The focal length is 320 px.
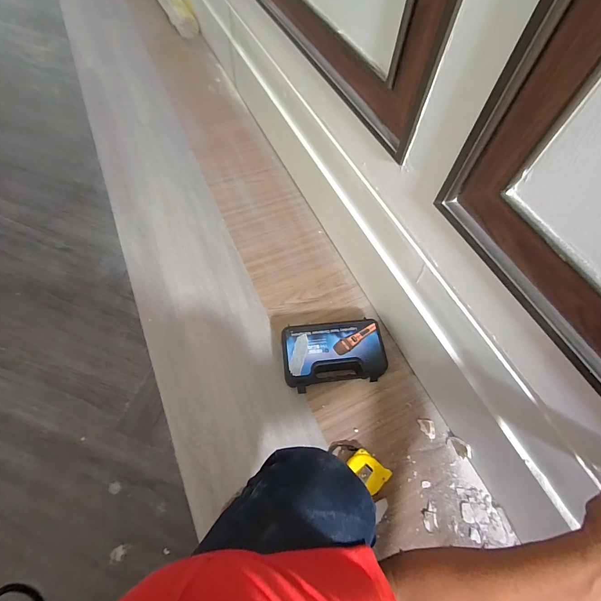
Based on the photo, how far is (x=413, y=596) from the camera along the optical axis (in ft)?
0.98

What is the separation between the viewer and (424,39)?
0.44 metres

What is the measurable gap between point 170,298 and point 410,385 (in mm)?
663

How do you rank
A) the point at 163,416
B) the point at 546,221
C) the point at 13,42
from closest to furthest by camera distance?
the point at 546,221, the point at 163,416, the point at 13,42

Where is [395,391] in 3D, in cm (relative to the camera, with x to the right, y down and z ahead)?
(23.0, 22.0, 76.0)

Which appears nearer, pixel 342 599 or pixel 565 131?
pixel 342 599

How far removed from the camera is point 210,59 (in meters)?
1.43

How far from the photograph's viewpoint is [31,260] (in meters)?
0.91

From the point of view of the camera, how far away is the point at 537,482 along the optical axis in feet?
1.72

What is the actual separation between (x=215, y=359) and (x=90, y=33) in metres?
1.68

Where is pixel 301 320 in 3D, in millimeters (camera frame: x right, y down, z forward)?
(6, 52, 853)

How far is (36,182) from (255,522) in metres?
1.22

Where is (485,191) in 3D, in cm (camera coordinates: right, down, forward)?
(26.6, -15.6, 44.3)

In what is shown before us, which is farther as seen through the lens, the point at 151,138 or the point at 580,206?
the point at 151,138

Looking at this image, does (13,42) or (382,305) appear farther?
(13,42)

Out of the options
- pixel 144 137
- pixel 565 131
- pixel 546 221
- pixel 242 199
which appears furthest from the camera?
pixel 144 137

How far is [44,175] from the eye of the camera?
106.3cm

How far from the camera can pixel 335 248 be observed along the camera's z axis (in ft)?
3.16

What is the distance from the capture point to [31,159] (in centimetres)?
109.2

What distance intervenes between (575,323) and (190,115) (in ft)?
4.18

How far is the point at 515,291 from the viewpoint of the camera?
0.44 meters

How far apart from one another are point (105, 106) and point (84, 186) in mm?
408

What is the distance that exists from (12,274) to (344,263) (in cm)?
91.6
